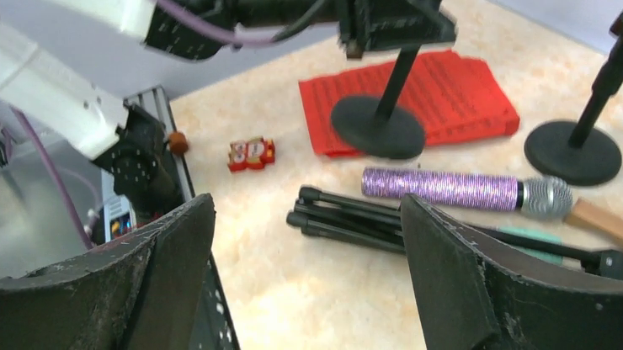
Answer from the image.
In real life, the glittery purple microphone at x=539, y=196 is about 23.4 cm long.
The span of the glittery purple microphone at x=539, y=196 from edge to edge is 4.1 cm.
